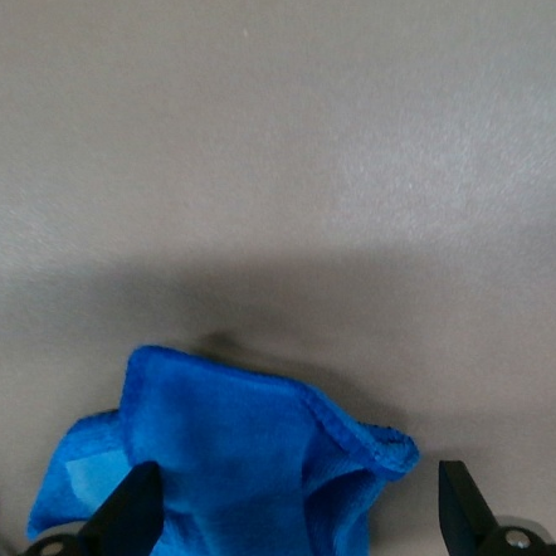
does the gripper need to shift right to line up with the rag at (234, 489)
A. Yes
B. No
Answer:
B.
